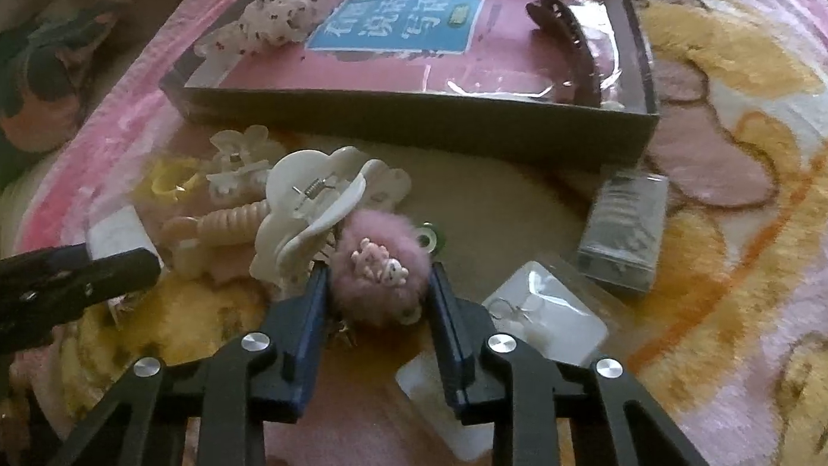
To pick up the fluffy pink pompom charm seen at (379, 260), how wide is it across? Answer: Looks like 1.2 inches.
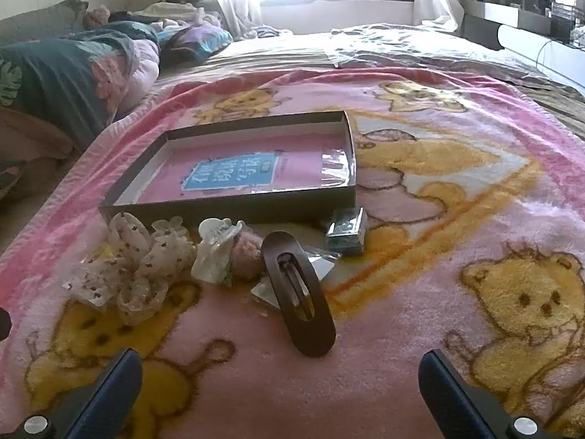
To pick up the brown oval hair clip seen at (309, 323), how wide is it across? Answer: Looks like 1.3 inches.
